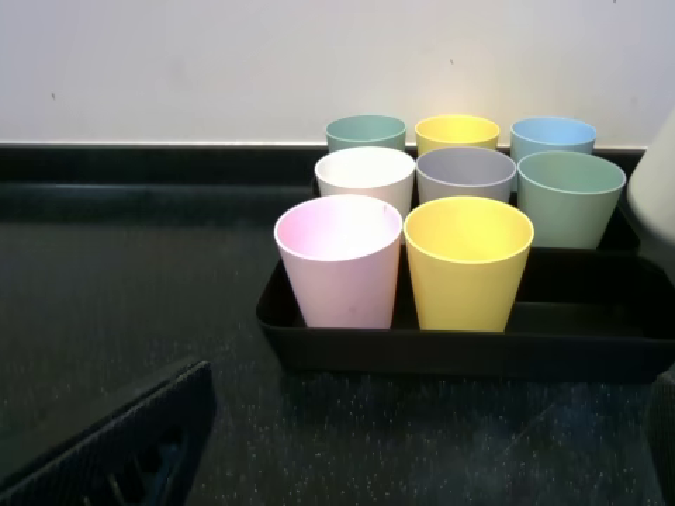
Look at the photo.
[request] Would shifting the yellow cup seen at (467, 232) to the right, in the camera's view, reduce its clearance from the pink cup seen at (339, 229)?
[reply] no
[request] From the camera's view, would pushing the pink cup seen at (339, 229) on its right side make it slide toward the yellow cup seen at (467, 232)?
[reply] no
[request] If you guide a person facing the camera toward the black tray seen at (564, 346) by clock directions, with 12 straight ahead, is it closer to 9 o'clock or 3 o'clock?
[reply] 9 o'clock
